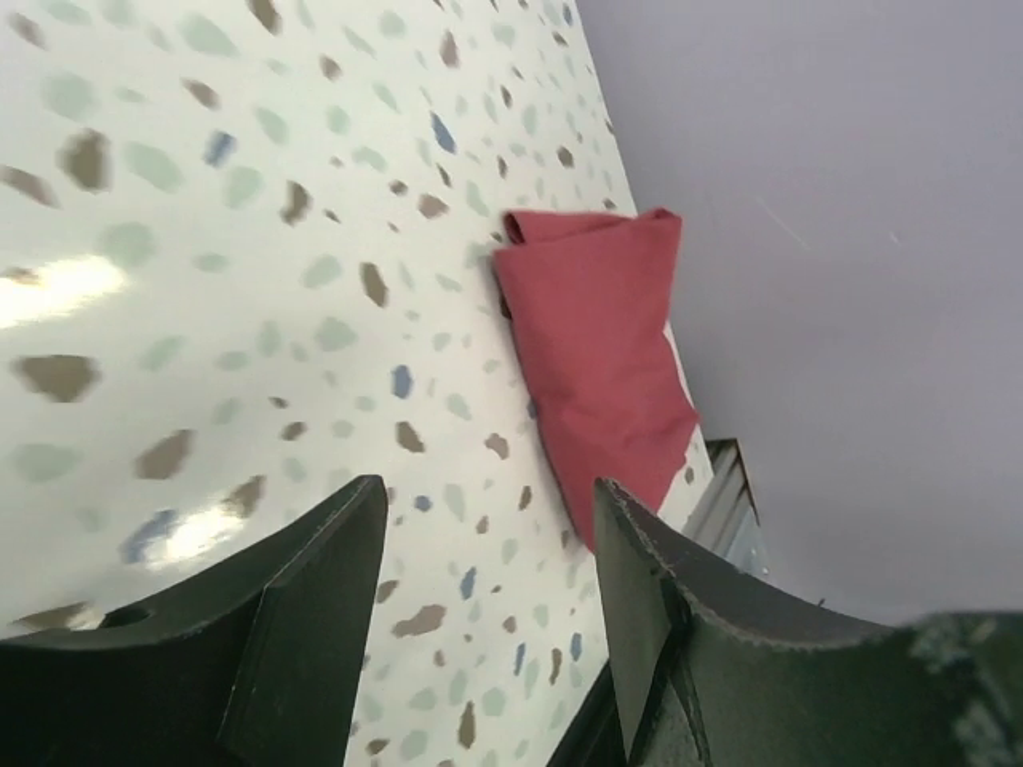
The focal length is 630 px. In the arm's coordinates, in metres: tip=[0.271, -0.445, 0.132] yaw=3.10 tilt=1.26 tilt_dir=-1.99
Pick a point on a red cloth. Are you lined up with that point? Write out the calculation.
Red cloth: at (584, 278)
Where the gripper would land if it went straight down: (244, 507)
Gap right in the image ≈ 0.177 m
Gap up in the image ≈ 0.141 m
Image right, in the arm's axes = (cos(yaw), sin(yaw)) = (cos(3.10), sin(3.10)) = (-0.999, 0.042)
Image up, in the arm's axes = (-sin(yaw), cos(yaw)) = (-0.042, -0.999)
Move = gap right · image right + gap up · image up = 0.177 · (-0.999, 0.042) + 0.141 · (-0.042, -0.999) = (-0.183, -0.133) m
Goal = tip + move = (0.271, -0.445) + (-0.183, -0.133) = (0.088, -0.578) m
Length of the move = √((-0.183)² + (-0.133)²) = 0.226 m
Lined up (within 0.02 m)? 0.226 ≥ 0.02, so no
